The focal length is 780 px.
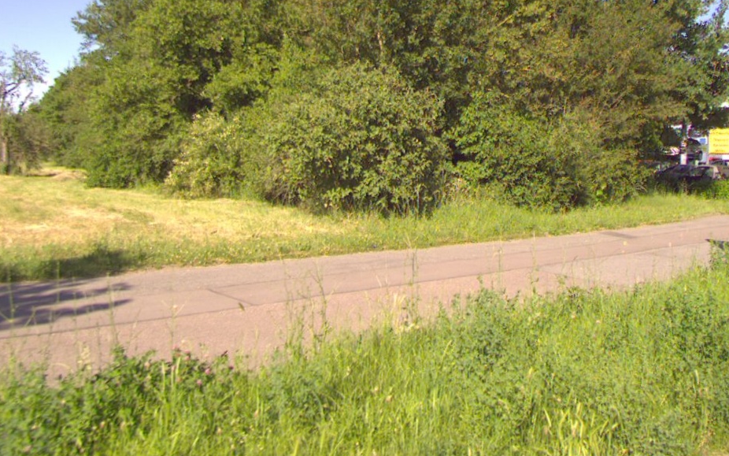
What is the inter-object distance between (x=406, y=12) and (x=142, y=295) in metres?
11.0

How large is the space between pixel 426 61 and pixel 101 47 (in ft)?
72.9

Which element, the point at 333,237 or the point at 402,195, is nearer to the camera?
the point at 333,237

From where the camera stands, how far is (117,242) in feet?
32.5

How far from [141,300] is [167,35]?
16122 millimetres

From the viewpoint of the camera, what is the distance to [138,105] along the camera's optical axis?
23.3m

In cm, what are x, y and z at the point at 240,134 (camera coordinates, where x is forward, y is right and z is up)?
(1970, -315, 229)

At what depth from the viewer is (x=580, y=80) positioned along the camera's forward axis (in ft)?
79.5

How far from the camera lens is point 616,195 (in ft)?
74.2

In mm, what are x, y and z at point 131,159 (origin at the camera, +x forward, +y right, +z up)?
(24558, -7343, 2079)

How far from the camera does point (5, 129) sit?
46.4 m

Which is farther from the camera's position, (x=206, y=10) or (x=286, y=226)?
(x=206, y=10)

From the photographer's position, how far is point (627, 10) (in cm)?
2269

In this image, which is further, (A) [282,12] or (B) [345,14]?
(A) [282,12]

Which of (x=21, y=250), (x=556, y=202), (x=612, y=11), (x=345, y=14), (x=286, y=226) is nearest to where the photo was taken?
(x=21, y=250)

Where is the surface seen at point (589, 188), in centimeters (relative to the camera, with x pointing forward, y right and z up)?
(2016, 579, 98)

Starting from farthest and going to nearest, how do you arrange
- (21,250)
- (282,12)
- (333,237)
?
1. (282,12)
2. (333,237)
3. (21,250)

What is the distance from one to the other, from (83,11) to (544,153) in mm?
21889

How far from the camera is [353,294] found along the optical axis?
26.1 feet

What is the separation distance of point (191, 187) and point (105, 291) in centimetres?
1462

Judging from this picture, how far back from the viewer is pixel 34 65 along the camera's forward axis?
47210 millimetres

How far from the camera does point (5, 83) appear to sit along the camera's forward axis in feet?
152

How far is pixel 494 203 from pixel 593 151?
5571 mm
